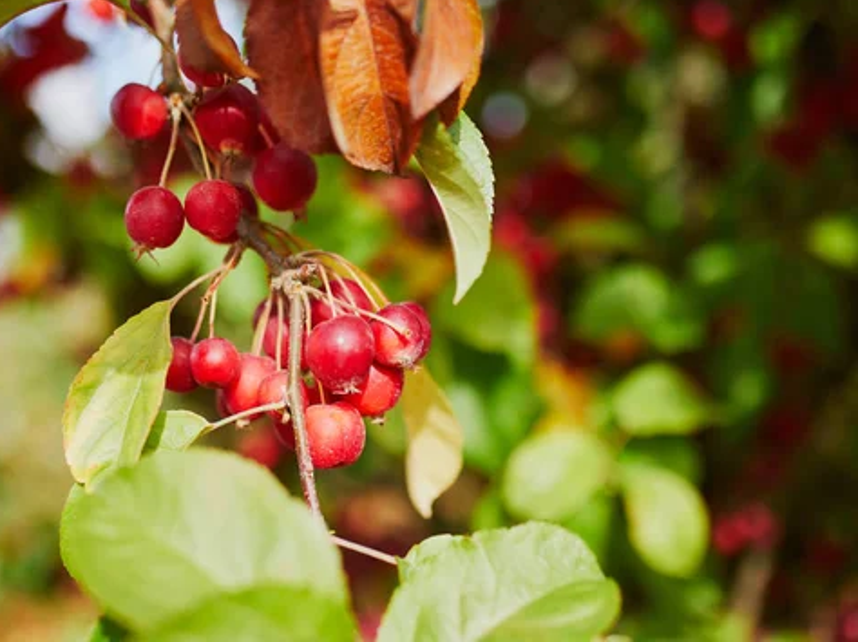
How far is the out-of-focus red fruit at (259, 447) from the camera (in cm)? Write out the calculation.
Edge pixels: (242, 434), (283, 455)
Physical size ~ 2.1 cm
Size in the image = sqrt((283 - 242)**2 + (455 - 434)**2) = 46 px
Focal length ~ 2200 px
Depth = focal length * physical size / size in the image = 2200 * 2.1 / 46 = 100.4 cm
